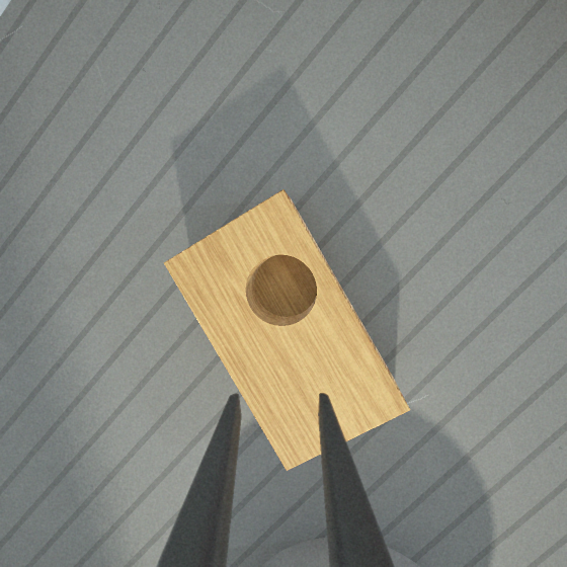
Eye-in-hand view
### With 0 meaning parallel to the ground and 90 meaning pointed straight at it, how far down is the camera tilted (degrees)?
82

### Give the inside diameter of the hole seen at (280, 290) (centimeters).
3.8

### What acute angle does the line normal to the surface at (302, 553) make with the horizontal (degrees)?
5

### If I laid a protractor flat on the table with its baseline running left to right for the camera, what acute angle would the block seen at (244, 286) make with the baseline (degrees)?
60

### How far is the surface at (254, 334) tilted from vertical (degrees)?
90

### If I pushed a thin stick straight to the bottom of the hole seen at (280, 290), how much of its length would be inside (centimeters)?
2.6

